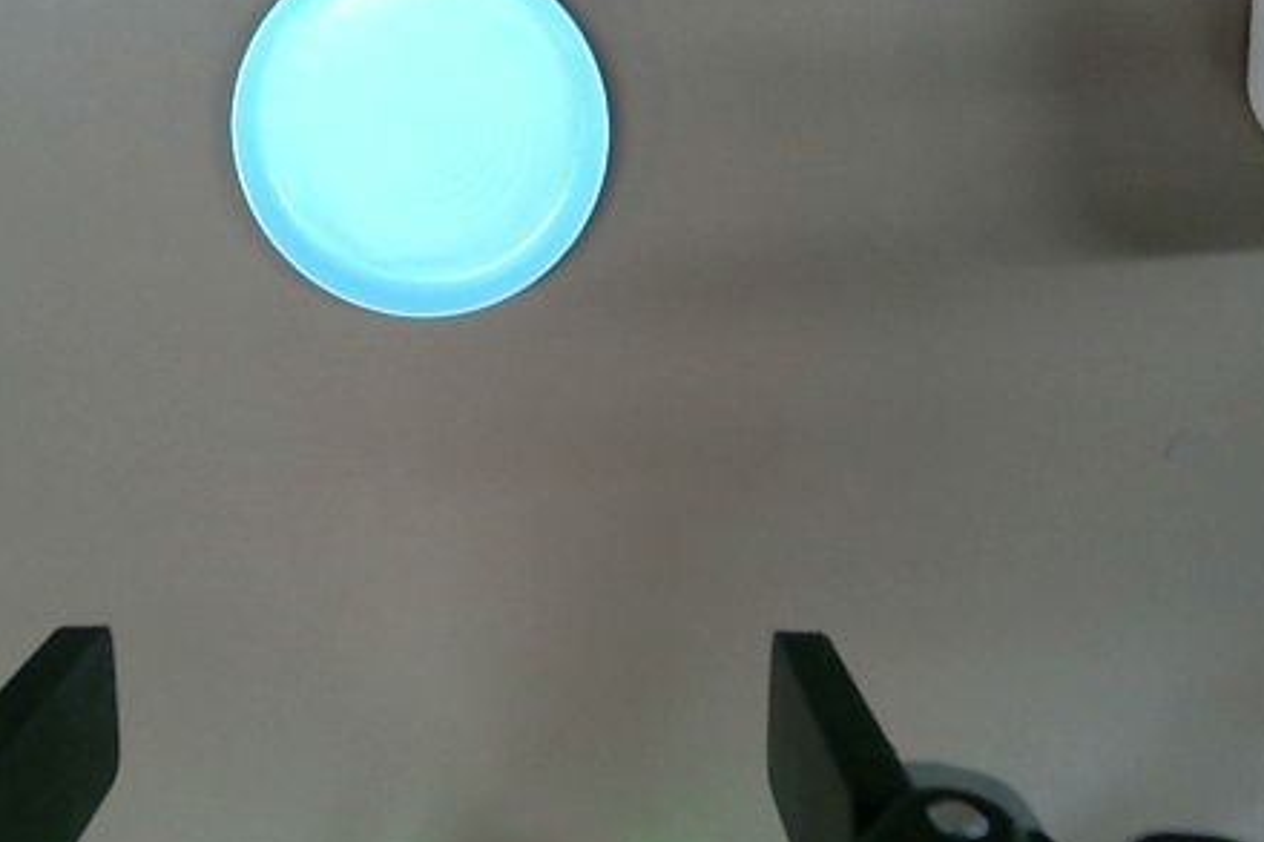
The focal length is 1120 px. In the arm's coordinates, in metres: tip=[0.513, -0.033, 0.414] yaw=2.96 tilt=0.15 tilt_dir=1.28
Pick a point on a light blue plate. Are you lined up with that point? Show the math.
Light blue plate: pixel (423, 125)
Going straight down, the gripper lands at: (503, 207)
Gap right in the picture ≈ -0.039 m
Gap up in the picture ≈ 0.043 m
Picture right, in the arm's axes = (cos(yaw), sin(yaw)) = (cos(2.96), sin(2.96)) = (-0.984, 0.181)
Picture up, in the arm's axes = (-sin(yaw), cos(yaw)) = (-0.181, -0.984)
Move = gap right × picture right + gap up × picture up = -0.039 × (-0.984, 0.181) + 0.043 × (-0.181, -0.984) = (0.031, -0.049) m
Target = tip + move = (0.513, -0.033) + (0.031, -0.049) = (0.544, -0.082) m
Length of the move = √(0.031² + (-0.049)²) = 0.058 m
Lined up (within 0.02 m)? 0.058 ≥ 0.02, so no
